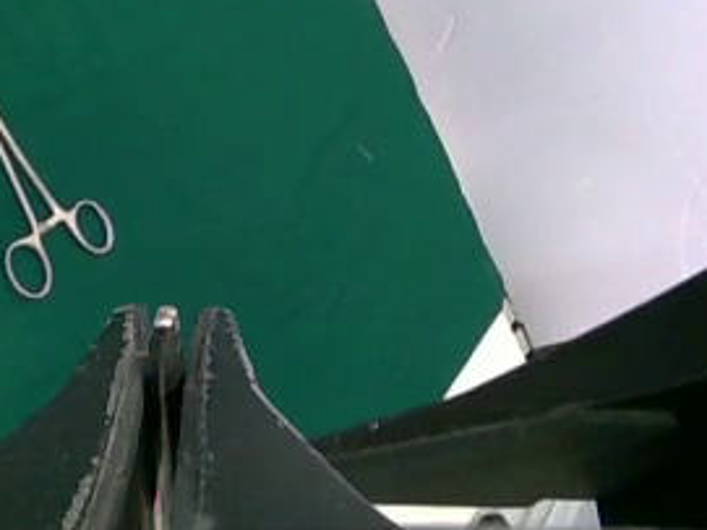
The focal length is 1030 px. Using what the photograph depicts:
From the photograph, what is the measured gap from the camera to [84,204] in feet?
1.644

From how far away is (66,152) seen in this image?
1.635 feet

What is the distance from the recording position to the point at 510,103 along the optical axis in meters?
0.829

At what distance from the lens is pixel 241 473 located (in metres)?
0.086

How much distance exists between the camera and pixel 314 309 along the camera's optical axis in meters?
0.632

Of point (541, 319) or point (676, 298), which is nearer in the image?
point (676, 298)

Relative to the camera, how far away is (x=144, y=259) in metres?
0.526

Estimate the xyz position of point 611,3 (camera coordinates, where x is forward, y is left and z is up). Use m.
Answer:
(0.760, -0.184, 0.189)

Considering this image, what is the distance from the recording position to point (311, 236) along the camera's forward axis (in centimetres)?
64.5

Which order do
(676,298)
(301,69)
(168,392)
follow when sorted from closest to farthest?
(168,392), (676,298), (301,69)

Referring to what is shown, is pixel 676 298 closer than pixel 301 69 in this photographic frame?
Yes

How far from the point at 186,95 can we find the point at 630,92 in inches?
14.32

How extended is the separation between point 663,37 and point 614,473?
61.2 cm

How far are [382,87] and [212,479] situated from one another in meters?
0.685

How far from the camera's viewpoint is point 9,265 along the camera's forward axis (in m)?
0.455

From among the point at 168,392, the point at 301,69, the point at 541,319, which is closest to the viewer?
the point at 168,392

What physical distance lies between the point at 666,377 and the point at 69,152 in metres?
0.386

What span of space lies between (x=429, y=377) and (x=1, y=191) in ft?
1.146

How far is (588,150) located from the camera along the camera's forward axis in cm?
82.1

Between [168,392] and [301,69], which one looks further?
[301,69]

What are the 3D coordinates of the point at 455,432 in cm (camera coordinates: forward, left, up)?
(18.1, -1.7, -2.8)

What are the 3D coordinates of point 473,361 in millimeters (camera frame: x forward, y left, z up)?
(767, -85, -69)

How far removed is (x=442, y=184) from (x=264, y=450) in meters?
0.707
